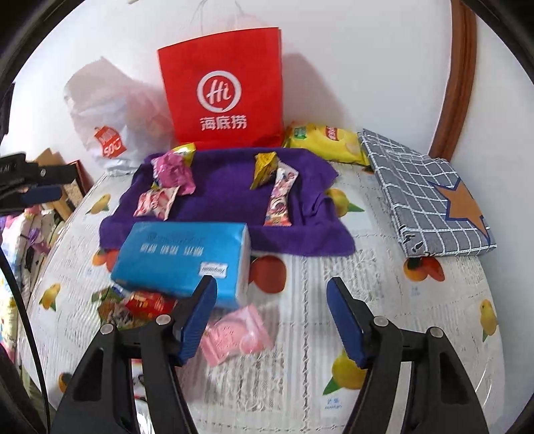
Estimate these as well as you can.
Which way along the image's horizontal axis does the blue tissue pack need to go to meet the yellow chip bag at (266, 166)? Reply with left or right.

right

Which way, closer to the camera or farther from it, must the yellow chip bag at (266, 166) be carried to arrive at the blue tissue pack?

closer

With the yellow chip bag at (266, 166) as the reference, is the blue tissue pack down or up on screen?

down

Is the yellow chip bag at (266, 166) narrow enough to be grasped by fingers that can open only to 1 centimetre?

no

